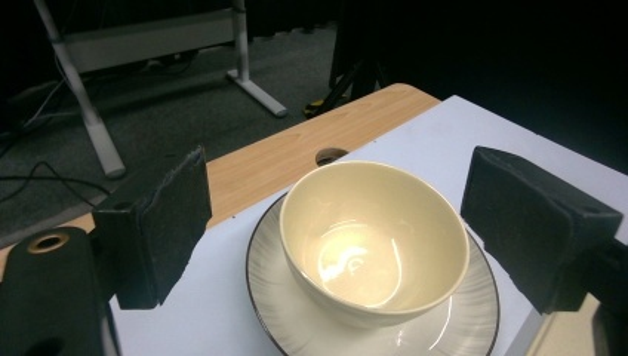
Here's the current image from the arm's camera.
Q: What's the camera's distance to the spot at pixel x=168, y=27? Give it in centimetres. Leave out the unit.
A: 139.2
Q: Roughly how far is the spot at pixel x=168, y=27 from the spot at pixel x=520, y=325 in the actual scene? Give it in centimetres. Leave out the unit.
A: 159.2
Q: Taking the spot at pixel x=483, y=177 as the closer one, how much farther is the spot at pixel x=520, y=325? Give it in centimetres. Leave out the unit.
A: 14.9
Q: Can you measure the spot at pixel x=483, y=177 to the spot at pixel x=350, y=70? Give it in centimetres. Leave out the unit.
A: 133.3
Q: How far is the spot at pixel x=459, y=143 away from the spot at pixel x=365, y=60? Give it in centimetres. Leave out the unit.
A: 93.8
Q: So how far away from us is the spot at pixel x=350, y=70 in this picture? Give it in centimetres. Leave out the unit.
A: 134.1
